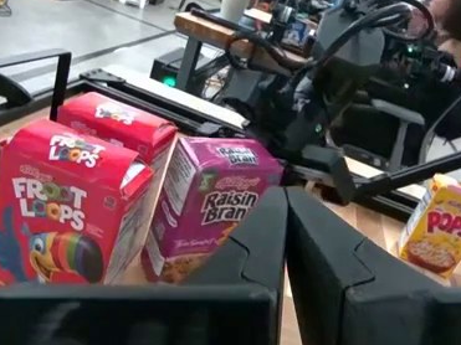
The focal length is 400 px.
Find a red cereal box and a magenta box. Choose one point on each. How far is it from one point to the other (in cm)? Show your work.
Red cereal box: at (72, 202), depth ≈ 22.1 cm
Magenta box: at (221, 171), depth ≈ 28.1 cm
Offset in the image plane ≈ 7.9 cm
Depth offset = 28.1 - 22.1 = 6.0 cm
Straight-line distance = sqrt(offset in the image plane^2 + depth offset^2) = sqrt(7.9^2 + 6.0^2) = 9.9 cm
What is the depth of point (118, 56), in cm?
334.9
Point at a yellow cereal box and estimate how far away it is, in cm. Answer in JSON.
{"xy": [451, 214], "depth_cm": 51.8}
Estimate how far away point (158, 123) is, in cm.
28.9
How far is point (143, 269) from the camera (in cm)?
32.4
